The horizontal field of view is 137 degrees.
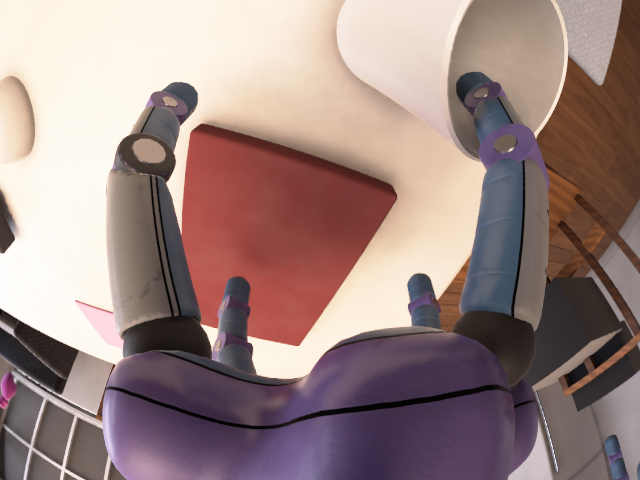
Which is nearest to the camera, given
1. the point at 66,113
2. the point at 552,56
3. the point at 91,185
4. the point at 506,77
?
the point at 552,56

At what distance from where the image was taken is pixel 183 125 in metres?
0.195

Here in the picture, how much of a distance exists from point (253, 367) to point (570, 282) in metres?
0.785

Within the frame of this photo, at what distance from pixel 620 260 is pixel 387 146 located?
2700 mm

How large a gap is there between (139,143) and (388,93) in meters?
0.119

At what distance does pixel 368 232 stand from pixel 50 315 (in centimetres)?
82.8

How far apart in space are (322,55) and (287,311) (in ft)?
0.910

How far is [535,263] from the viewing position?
0.048 m

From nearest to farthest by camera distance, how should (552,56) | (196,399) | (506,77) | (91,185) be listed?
1. (196,399)
2. (552,56)
3. (506,77)
4. (91,185)

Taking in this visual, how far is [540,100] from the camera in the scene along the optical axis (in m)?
0.096

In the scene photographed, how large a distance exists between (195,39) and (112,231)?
182 mm

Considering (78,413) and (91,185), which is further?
(78,413)

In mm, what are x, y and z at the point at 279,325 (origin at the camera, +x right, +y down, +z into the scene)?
(-54, 115, 344)

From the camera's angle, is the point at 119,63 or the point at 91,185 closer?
the point at 119,63

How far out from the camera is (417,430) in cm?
2.3

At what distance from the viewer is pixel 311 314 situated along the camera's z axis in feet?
1.072

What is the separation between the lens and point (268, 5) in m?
0.137

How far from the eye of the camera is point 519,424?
43mm

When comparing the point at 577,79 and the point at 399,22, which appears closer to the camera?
the point at 399,22

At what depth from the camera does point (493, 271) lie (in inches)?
2.11

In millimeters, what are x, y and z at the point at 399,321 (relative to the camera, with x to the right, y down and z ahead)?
(123, 126, 387)

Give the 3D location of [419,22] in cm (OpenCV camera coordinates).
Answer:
(3.5, -7.7, 6.9)

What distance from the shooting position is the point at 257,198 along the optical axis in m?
0.218
